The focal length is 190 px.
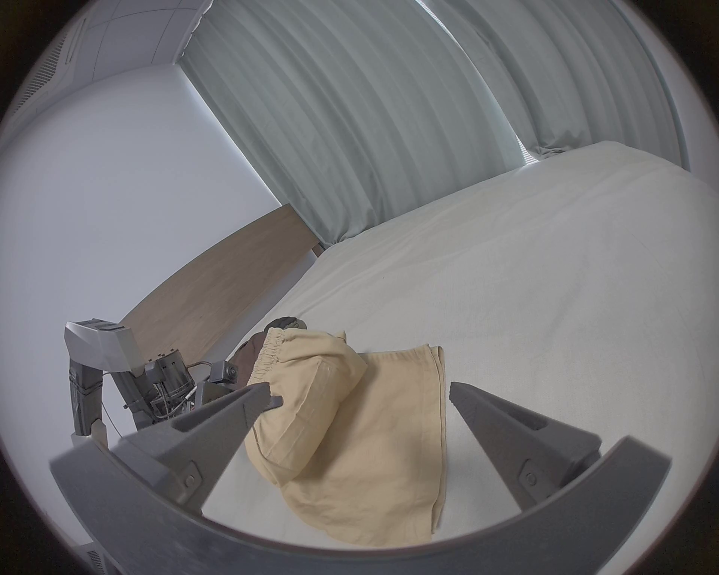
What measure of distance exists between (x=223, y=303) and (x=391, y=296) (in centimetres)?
88.2

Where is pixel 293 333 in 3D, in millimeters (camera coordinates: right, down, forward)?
(-84, 58, 238)

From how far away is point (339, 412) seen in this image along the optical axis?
0.899ft

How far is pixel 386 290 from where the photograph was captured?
0.50 meters

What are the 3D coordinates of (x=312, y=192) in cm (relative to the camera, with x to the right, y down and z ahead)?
(-32.1, -67.3, 125.5)

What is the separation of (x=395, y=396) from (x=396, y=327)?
140mm

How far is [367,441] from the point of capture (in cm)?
21.5

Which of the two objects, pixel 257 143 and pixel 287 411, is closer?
pixel 287 411

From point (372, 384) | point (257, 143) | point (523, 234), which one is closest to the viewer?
point (372, 384)

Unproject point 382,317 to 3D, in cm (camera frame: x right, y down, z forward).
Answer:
(5.3, 6.3, 41.5)

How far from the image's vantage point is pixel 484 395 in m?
0.07

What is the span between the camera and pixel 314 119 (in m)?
0.92

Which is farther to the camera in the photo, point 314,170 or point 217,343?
point 314,170

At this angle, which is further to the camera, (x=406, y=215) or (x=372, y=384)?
(x=406, y=215)

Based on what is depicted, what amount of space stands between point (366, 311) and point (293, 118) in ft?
4.22

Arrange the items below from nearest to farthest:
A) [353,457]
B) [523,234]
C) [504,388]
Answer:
[504,388]
[353,457]
[523,234]

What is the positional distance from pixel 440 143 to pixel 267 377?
1.16 metres

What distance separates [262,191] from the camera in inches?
50.23

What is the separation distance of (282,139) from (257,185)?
0.39 meters

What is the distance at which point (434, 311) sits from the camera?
33.7 centimetres

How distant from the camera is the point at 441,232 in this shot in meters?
0.59

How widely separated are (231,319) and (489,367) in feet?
3.51

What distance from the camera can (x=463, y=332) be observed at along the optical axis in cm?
26.4
